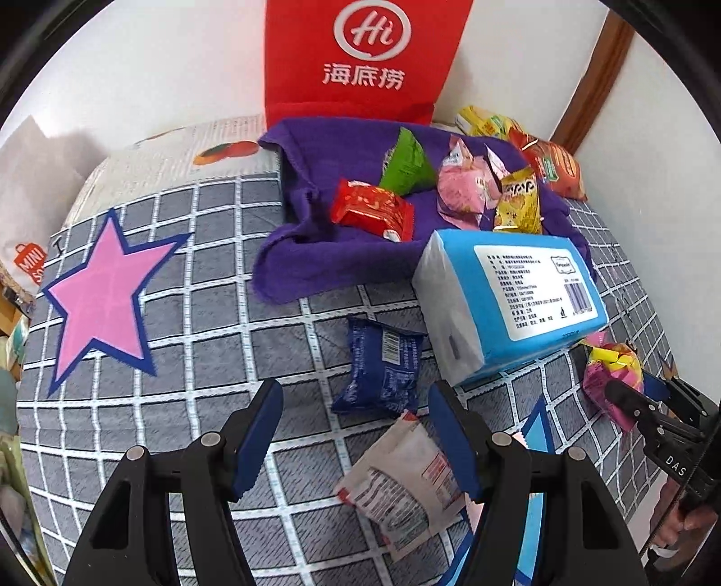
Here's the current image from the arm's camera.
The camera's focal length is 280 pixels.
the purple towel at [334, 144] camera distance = 10.4 inches
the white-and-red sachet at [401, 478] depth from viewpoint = 4.8 inches
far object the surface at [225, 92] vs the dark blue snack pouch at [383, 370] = The surface at [225, 92]
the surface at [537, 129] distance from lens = 17.8 inches
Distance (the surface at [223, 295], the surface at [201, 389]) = 2.6 inches
